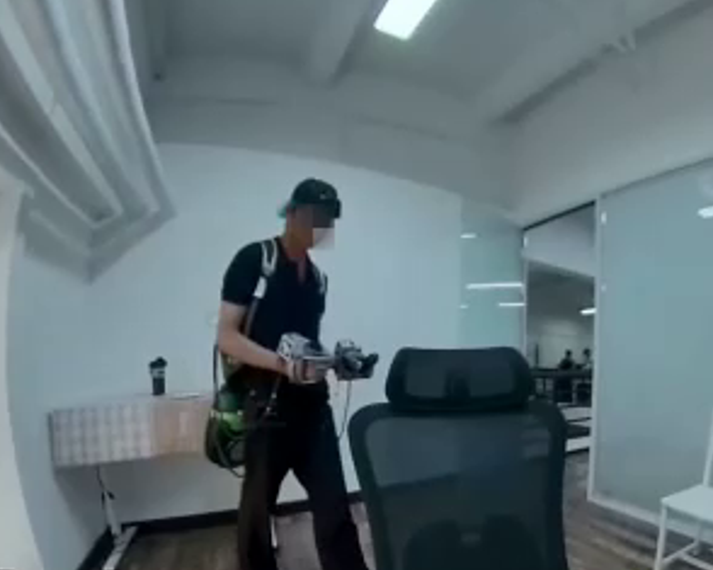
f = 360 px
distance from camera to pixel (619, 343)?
approx. 200 cm
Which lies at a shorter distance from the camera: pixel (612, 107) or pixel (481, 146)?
pixel (612, 107)
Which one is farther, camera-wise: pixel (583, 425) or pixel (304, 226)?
pixel (583, 425)
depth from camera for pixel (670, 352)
approx. 161 cm
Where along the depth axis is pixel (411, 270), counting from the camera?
approx. 292 cm
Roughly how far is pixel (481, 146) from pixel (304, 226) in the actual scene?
approx. 257 cm
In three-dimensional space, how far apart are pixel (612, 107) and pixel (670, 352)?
approx. 195 cm
